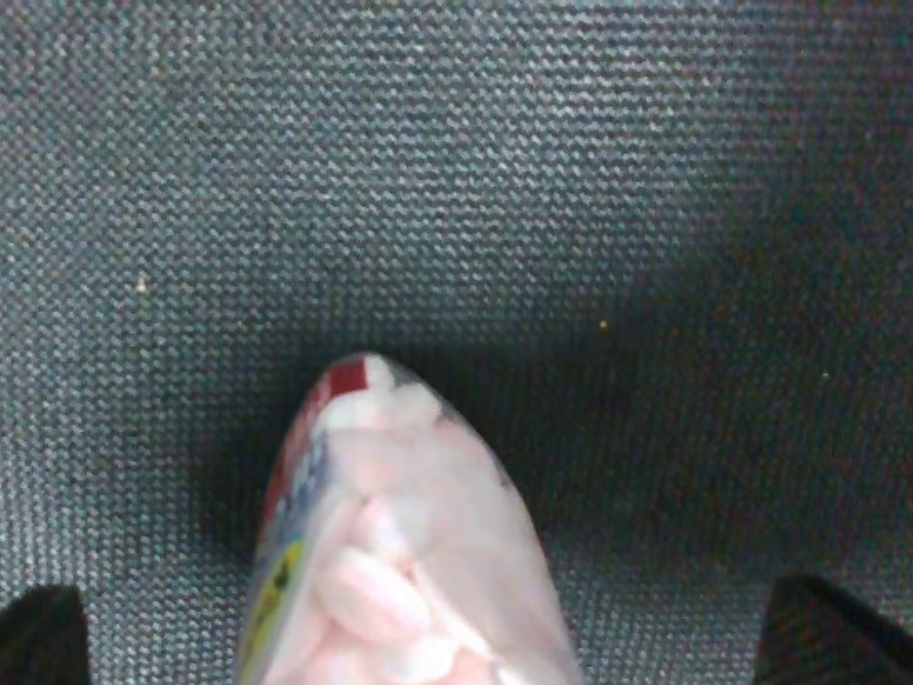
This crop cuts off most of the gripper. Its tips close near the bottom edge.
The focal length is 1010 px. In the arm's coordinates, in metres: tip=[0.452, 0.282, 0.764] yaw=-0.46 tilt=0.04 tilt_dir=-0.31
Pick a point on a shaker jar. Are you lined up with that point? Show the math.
Shaker jar: at (407, 667)
Spot straight below the gripper: (401, 514)
Error right in the picture ≈ -0.003 m
Error up in the picture ≈ 0.019 m (measured parallel to the ground, though from here the point appears below the landing spot)
Picture right, in the arm's axes = (cos(yaw), sin(yaw)) = (cos(-0.46), sin(-0.46)) = (0.896, -0.444)
Picture up, in the arm's axes = (-sin(yaw), cos(yaw)) = (0.444, 0.896)
Move = error right × picture right + error up × picture up = -0.003 × (0.896, -0.444) + 0.019 × (0.444, 0.896) = (0.006, 0.018) m
Goal = tip + move = (0.452, 0.282) + (0.006, 0.018) = (0.458, 0.300) m
Length of the move = √(0.006² + 0.018²) = 0.019 m
Lined up (within 0.02 m)? 0.019 < 0.02, so yes
